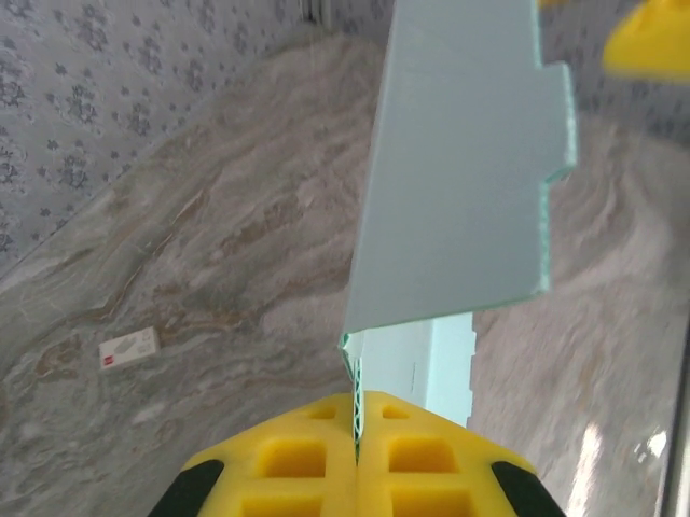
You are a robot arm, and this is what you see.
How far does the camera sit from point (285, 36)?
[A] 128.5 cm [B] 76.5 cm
[B]
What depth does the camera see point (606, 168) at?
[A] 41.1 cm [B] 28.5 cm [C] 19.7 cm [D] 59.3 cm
[D]
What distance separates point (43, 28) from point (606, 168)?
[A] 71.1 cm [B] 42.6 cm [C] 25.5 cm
[A]
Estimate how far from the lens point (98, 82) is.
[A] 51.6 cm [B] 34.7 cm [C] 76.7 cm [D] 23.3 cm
[A]
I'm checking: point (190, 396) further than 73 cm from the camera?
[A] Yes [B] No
[B]
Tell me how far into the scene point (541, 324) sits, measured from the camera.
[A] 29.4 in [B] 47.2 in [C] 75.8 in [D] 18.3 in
[D]
